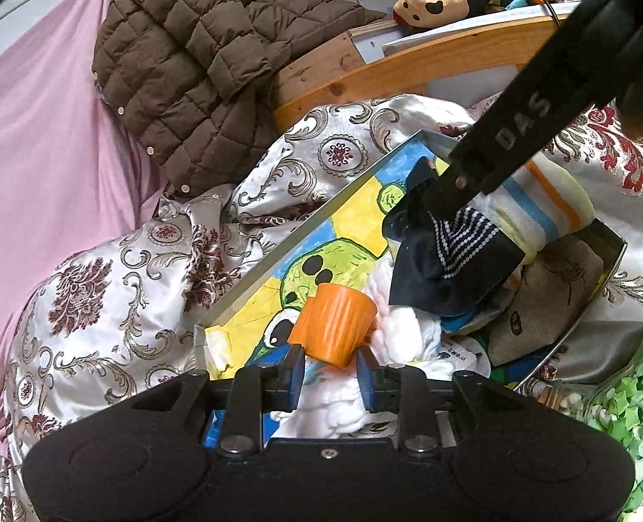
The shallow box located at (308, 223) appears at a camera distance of 35.0 cm.
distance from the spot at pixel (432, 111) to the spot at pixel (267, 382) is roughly 40.0 cm
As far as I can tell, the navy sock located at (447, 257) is 15.7 cm from the camera.
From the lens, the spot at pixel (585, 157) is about 18.9 cm away.
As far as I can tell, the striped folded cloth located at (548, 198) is 16.5 cm from the camera.
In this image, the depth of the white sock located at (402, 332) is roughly 15.5 cm.
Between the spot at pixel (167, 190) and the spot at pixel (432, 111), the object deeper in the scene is the spot at pixel (167, 190).
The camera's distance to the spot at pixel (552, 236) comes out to 15.4 cm.
